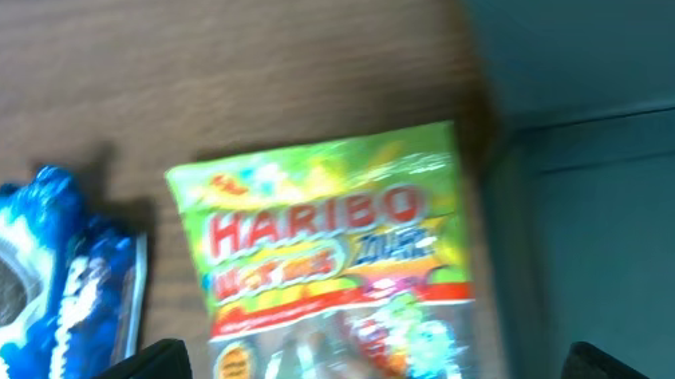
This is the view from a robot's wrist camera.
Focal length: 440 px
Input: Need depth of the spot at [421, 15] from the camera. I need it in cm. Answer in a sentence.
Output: Along the camera's viewing axis, the spot at [421, 15] is 23.9 cm out.
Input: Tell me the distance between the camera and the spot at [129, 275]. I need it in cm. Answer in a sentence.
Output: From the lens, the spot at [129, 275] is about 22.8 cm away.
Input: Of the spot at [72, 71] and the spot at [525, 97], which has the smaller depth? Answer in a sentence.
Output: The spot at [72, 71] and the spot at [525, 97] differ in depth, and the closer of them is the spot at [525, 97].
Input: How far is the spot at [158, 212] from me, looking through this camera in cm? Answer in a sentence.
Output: From where the picture was taken, the spot at [158, 212] is about 24.8 cm away.
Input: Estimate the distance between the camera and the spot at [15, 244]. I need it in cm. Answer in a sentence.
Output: From where the picture was taken, the spot at [15, 244] is about 21.2 cm away.
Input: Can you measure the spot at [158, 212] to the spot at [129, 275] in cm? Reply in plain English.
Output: Straight-line distance, the spot at [158, 212] to the spot at [129, 275]: 3.8 cm.
